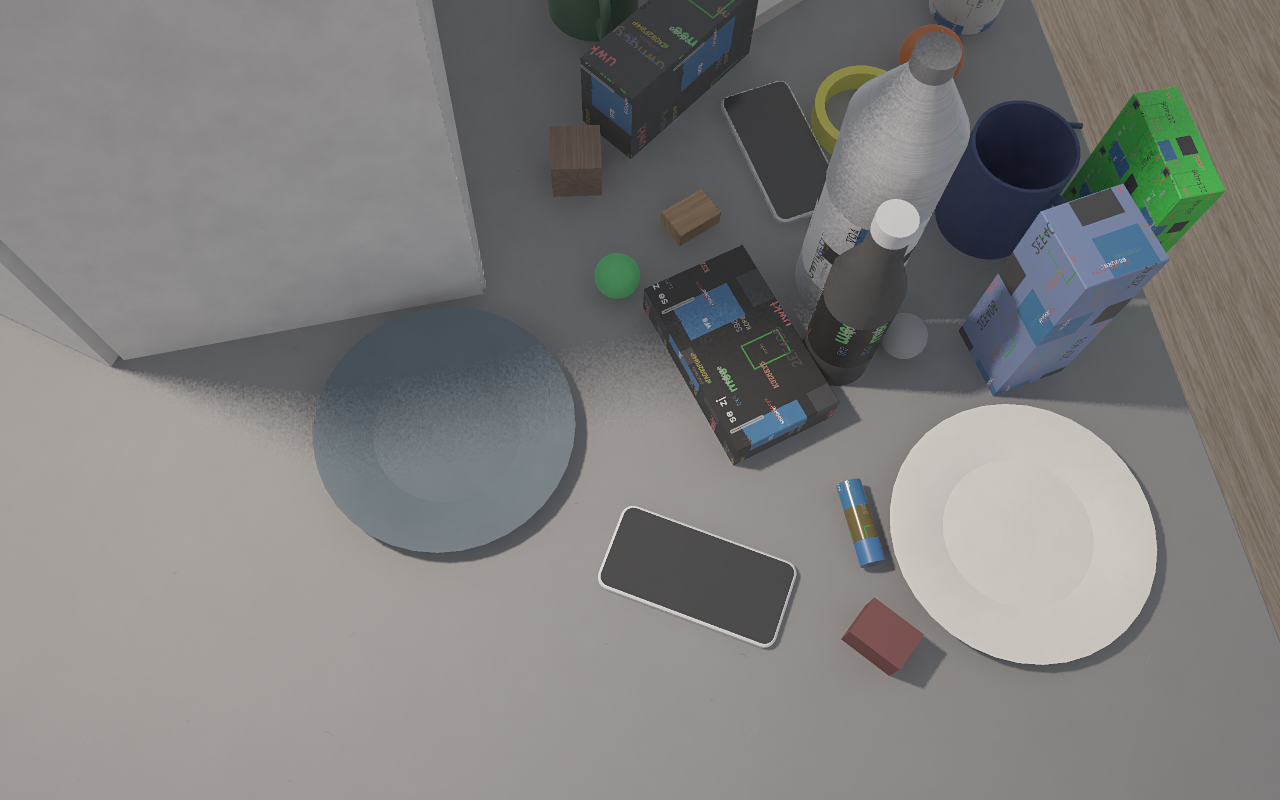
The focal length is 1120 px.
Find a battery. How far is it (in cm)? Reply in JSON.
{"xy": [860, 523], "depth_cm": 90.1}
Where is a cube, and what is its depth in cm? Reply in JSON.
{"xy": [575, 160], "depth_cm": 98.9}
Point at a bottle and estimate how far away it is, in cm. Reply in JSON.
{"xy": [888, 156], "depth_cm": 76.6}
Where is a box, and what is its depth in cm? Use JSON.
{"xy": [661, 65], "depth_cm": 97.1}
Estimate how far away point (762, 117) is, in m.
1.055
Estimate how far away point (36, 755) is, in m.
0.841
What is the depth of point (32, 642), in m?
0.871
